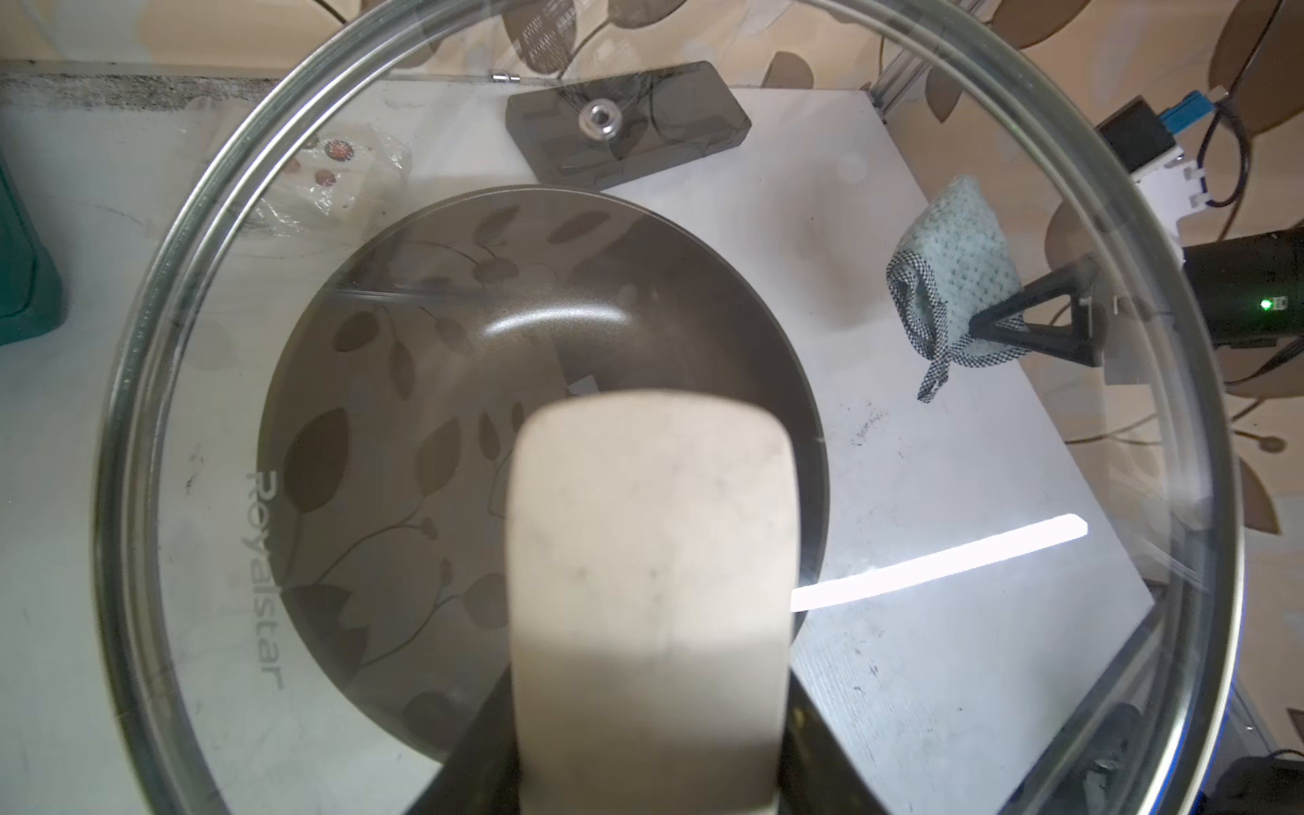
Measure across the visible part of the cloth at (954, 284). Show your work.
Real size: about 13.1 cm
Edge pixels: (932, 201), (976, 367)
Size in pixels = sqrt((976 - 932)^2 + (367 - 201)^2) = 172 px
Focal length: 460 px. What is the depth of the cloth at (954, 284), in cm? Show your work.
Depth = focal length * real size / size in pixels = 460 * 13.1 / 172 = 35.0 cm
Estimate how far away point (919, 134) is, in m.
0.67
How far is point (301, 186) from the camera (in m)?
0.29
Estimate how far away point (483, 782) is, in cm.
6.8
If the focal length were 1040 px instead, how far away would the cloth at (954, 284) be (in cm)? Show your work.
Depth = focal length * real size / size in pixels = 1040 * 13.1 / 172 = 79.2 cm
